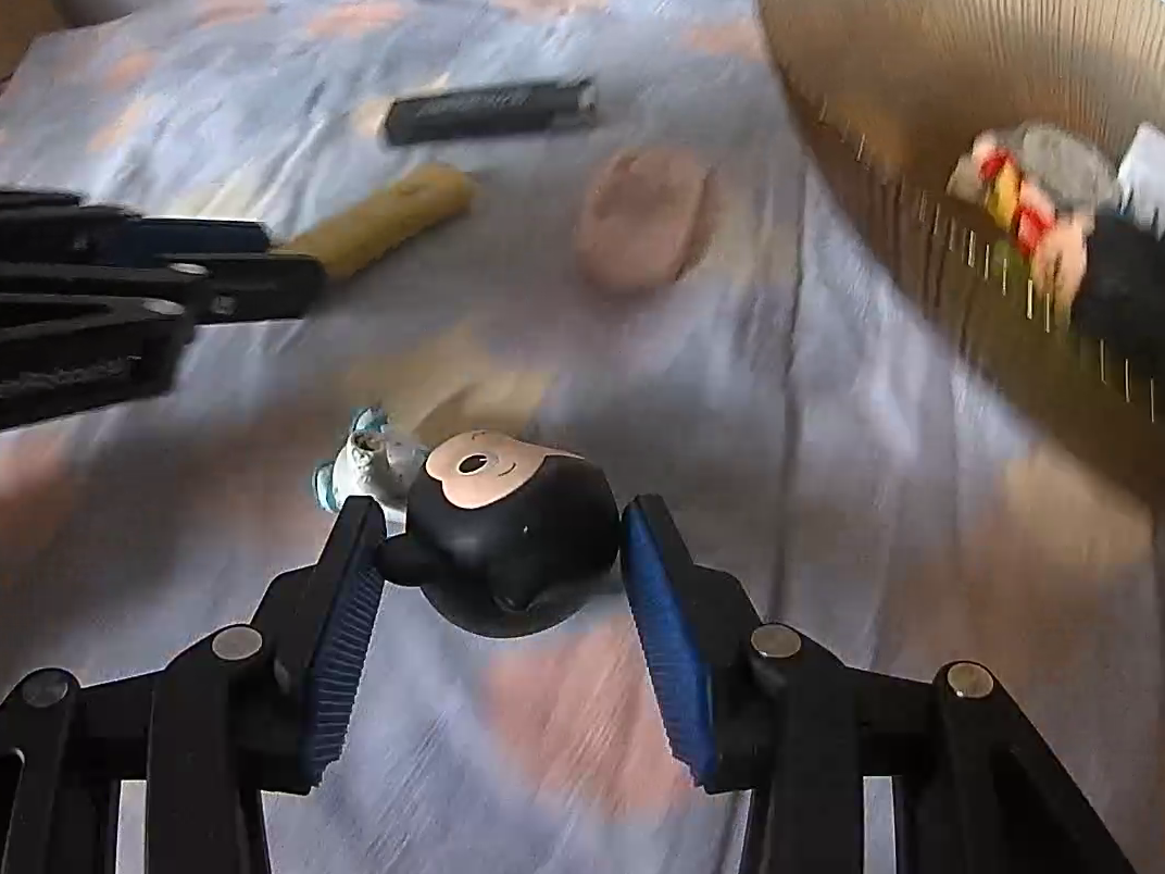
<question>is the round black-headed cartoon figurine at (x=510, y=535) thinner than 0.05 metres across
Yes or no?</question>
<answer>yes</answer>
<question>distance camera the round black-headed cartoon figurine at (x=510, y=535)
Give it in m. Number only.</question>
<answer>0.10</answer>
